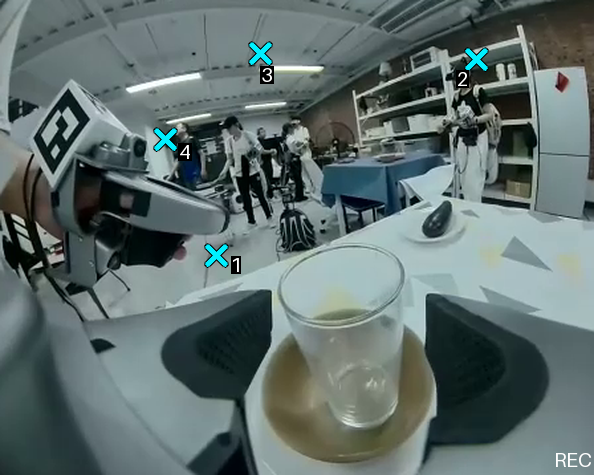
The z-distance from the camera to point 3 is 2.83 m.
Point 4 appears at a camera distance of 5.18 m.
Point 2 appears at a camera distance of 1.10 m.
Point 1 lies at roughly 2.55 m from the camera.
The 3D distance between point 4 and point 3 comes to 3.96 m.
